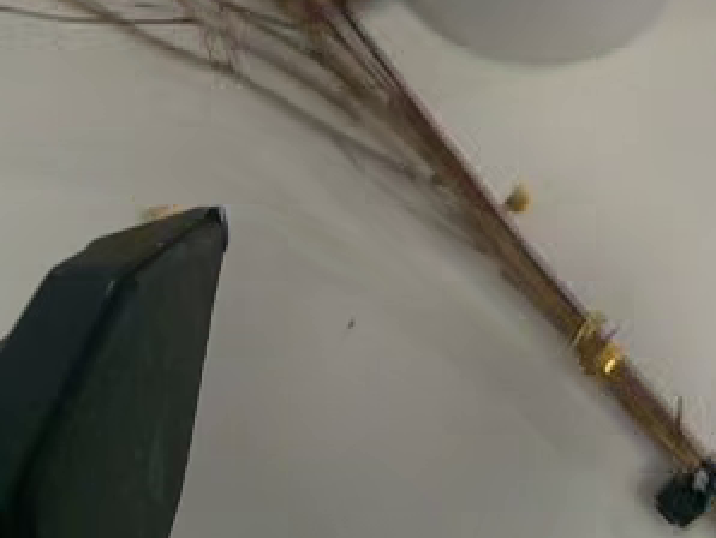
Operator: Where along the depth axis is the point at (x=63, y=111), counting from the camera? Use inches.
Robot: 9.4 inches
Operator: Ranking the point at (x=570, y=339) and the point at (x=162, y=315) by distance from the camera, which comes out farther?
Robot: the point at (x=570, y=339)
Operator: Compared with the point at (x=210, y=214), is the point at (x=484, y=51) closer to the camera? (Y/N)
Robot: N
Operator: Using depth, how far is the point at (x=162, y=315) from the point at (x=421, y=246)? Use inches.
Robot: 5.3 inches
